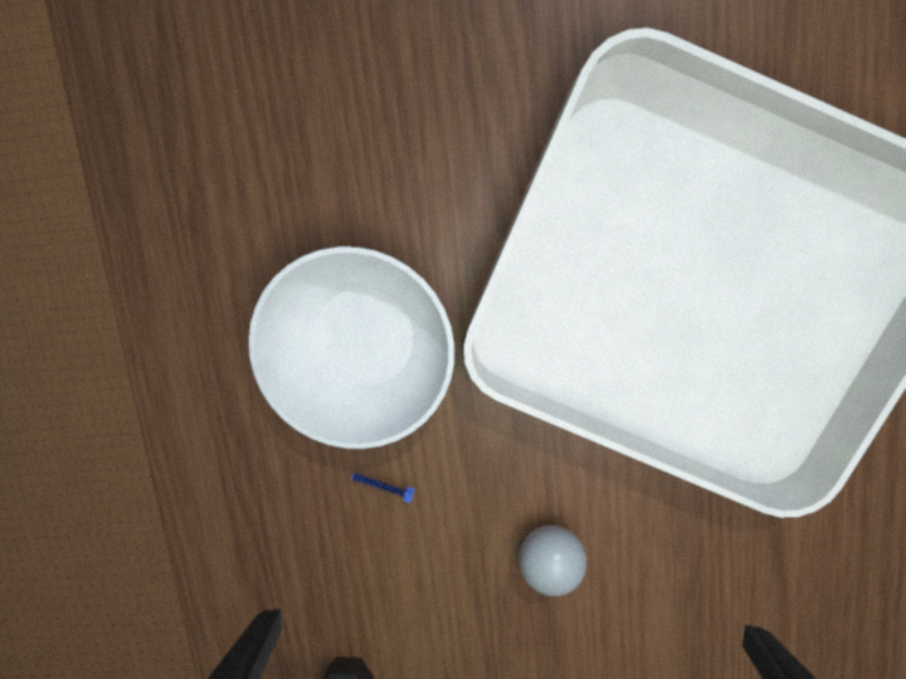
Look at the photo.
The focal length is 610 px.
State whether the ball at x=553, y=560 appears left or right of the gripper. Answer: right
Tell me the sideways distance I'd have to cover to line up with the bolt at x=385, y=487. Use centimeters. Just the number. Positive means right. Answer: -6.2
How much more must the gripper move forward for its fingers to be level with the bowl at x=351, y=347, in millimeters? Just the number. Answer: 270
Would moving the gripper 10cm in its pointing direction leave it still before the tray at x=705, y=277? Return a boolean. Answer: True
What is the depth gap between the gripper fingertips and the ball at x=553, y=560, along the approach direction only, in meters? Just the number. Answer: 0.232
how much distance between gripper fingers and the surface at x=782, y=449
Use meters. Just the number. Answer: 0.331
